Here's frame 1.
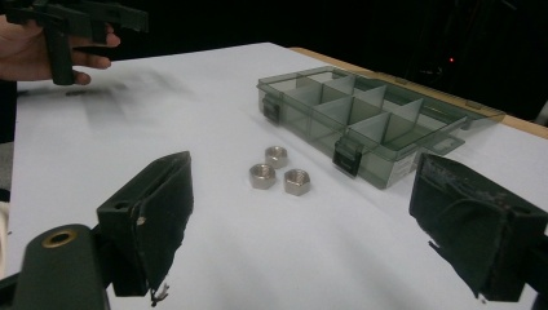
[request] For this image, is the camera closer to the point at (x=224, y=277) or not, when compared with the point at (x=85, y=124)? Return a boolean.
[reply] true
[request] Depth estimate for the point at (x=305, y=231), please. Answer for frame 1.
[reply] around 20.2 centimeters
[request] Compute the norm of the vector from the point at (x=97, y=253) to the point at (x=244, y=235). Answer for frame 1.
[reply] around 14.8 centimeters
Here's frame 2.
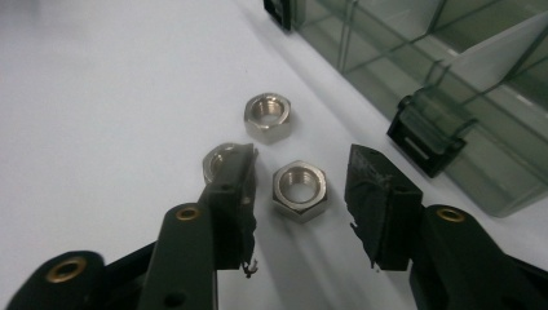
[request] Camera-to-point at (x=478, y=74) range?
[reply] around 11.6 centimeters
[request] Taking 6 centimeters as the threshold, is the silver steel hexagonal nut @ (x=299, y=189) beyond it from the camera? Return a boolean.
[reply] true
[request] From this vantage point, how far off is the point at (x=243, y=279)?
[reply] around 10.2 centimeters
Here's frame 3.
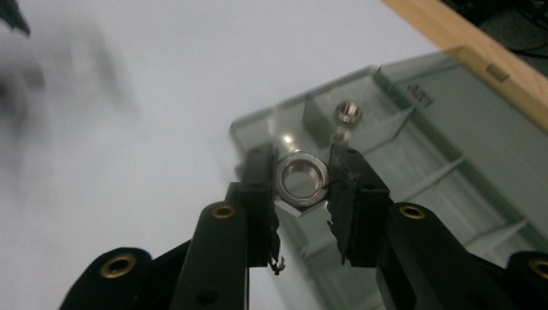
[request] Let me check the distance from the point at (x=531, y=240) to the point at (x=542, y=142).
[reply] around 12.5 centimeters
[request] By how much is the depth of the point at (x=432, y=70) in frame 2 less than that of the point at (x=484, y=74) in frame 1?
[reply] 150.1 centimeters
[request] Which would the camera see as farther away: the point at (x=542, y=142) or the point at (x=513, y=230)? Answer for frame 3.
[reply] the point at (x=542, y=142)
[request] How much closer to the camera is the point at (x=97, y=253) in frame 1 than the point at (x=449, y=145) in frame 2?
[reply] 4.1 centimeters
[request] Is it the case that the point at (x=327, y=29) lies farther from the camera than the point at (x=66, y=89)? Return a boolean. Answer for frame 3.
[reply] true
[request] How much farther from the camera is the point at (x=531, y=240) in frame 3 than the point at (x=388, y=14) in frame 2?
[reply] 3.1 centimeters
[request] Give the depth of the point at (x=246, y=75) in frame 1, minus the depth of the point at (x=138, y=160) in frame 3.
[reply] 26.0 centimeters
